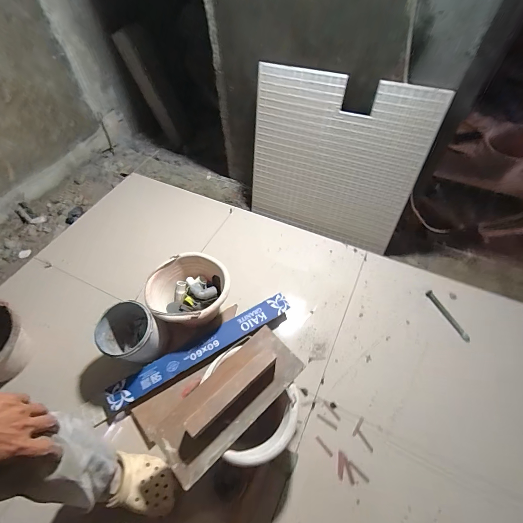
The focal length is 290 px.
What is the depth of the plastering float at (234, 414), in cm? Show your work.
Opposite edges: (162, 452), (277, 337)
Physical size ≈ 38.7 cm
Size in the image = √((277 − 162)² + (452 − 337)²) = 163 px
Distance from the camera = focal length × physical size ÷ size in the image = 290 × 38.7 ÷ 163 = 68.9 cm
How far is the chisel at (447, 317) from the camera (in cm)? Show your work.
Opposite edges: (427, 291), (469, 342)
Physical size ≈ 22.4 cm
Size in the image = √((469 − 427)² + (342 − 291)²) = 66 px
Distance from the camera = focal length × physical size ÷ size in the image = 290 × 22.4 ÷ 66 = 98.4 cm
